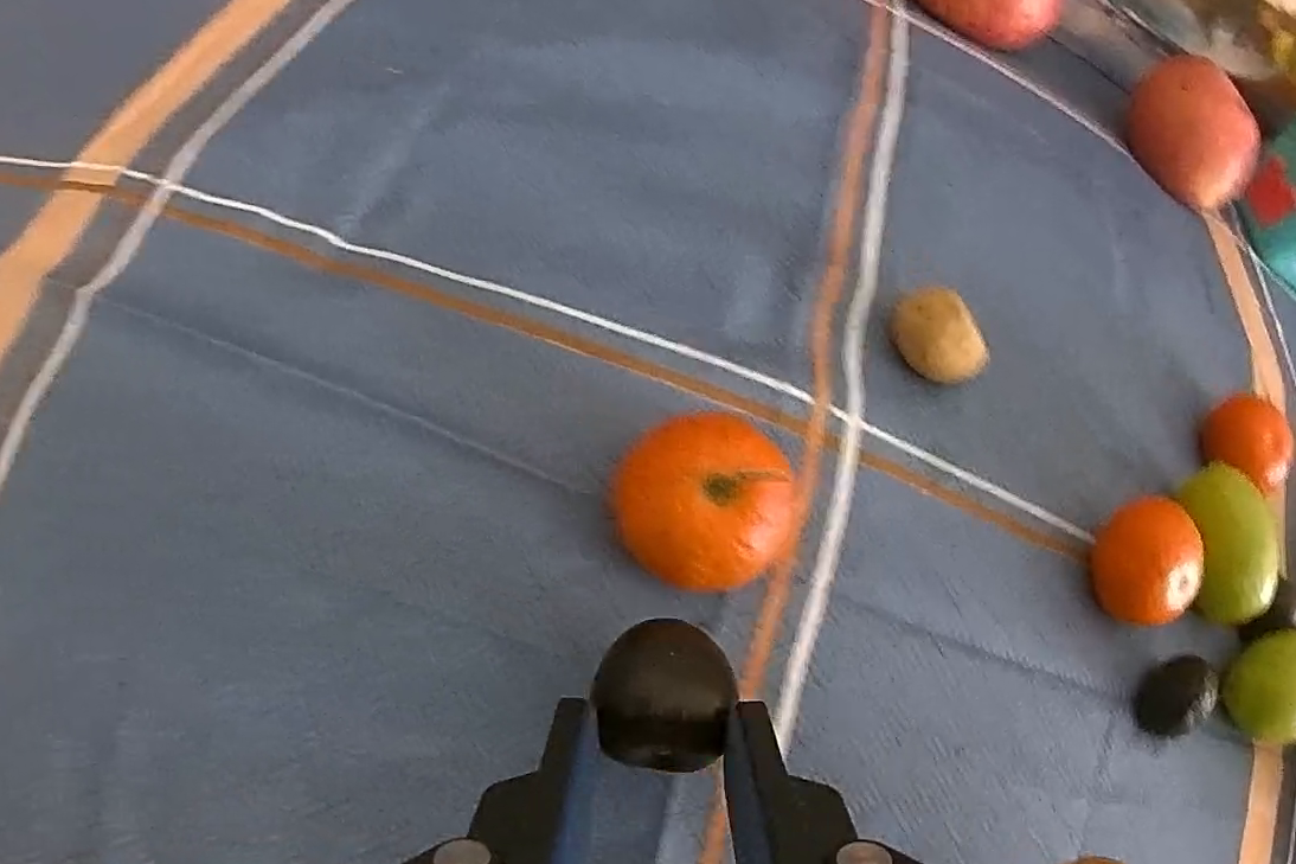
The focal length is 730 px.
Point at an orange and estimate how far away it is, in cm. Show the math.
Position in the image: (706, 498)
Opposite edges: (609, 495), (795, 508)
Size in pixels = √((795 - 609)² + (508 - 495)²) = 186 px
Real size ≈ 3.8 cm
Distance from the camera = focal length · real size / size in pixels = 730 · 3.8 / 186 = 14.9 cm
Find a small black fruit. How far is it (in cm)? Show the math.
Position in the image: (665, 691)
Opposite edges: (642, 768), (686, 622)
Size in pixels = √((686 - 642)² + (768 - 622)²) = 152 px
Real size ≈ 2.9 cm
Distance from the camera = focal length · real size / size in pixels = 730 · 2.9 / 152 = 13.9 cm
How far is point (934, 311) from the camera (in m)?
0.181
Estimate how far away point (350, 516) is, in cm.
14.8
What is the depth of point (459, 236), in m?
0.173
